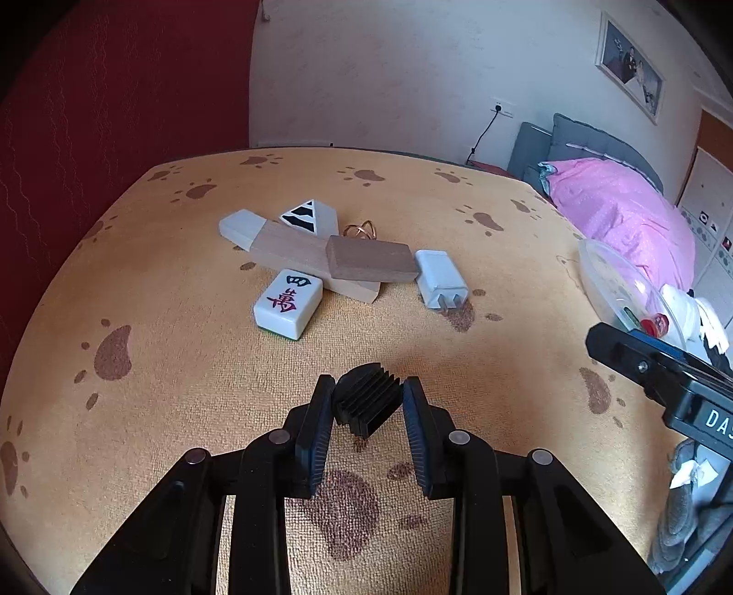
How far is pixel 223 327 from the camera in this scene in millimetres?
160

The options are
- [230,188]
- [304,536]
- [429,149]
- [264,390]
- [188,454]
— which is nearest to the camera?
[188,454]

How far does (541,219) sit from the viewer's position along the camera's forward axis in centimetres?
38.1

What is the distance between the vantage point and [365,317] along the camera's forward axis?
184 millimetres

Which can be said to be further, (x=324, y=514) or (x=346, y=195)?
(x=346, y=195)

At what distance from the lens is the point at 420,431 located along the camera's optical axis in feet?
0.27

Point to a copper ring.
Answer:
(360,229)

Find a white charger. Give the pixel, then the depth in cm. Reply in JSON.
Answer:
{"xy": [440, 278], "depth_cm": 18.8}

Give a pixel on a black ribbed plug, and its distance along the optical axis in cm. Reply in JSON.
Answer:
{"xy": [366, 399], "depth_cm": 11.0}

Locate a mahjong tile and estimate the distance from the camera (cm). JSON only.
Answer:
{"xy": [289, 303], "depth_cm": 15.7}

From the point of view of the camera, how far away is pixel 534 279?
0.25m

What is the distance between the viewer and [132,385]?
120 mm

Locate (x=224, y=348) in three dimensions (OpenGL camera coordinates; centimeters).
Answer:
(-8.4, -2.2, -15.1)

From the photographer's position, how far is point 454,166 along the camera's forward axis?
0.46 m

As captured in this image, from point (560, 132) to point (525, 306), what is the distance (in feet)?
5.47

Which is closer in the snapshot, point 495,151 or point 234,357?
point 234,357

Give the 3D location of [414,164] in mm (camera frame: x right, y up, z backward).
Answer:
(78, 241, -417)

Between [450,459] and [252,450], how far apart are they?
5.7 cm

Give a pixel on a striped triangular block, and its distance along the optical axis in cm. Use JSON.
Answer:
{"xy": [309, 216], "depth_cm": 20.4}

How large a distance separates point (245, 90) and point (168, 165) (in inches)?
39.97

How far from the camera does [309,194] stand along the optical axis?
290mm

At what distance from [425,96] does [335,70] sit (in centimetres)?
49.2
